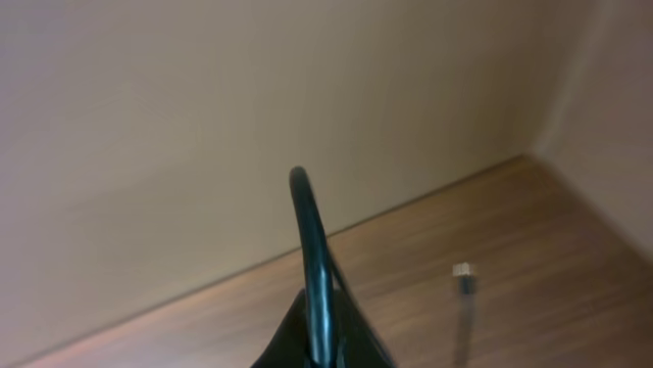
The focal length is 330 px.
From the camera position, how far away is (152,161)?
0.358 meters

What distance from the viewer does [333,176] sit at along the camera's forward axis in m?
0.474

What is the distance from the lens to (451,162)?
54.1cm

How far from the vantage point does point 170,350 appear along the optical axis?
519 mm

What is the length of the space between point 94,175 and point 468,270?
1.652ft

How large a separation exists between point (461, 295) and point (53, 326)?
635 mm

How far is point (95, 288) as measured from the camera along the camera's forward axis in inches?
19.23

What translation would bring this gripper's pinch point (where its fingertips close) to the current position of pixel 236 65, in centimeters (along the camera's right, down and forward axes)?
(-8.2, -14.5, 21.6)

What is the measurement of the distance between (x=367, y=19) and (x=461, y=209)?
366 millimetres

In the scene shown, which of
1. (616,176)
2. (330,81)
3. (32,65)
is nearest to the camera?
(32,65)

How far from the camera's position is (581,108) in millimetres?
444

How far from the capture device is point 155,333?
54.1cm

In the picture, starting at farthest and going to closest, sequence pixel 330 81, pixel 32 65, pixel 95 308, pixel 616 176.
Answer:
pixel 95 308, pixel 616 176, pixel 330 81, pixel 32 65

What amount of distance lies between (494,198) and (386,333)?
0.287m

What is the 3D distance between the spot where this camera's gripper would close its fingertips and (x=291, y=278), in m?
0.474

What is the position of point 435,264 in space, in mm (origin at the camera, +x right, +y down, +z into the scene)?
(174, 126, 512)

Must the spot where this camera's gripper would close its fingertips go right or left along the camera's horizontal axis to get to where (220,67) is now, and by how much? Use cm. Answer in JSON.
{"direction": "left", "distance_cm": 9.5}

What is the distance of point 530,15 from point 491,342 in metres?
0.405

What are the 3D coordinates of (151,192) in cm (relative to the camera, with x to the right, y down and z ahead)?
(-20.3, 1.1, 39.0)

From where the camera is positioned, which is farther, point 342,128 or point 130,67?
point 342,128

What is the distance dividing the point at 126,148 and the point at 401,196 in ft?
1.357

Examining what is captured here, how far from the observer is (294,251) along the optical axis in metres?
0.578

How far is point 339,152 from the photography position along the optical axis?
0.442 meters

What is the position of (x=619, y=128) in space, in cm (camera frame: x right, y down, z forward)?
(36.3, -6.7, 40.1)

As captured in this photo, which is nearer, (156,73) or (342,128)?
(156,73)

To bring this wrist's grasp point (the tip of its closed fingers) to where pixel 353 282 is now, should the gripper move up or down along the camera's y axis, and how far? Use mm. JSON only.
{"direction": "down", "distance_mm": 122}

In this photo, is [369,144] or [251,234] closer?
[369,144]
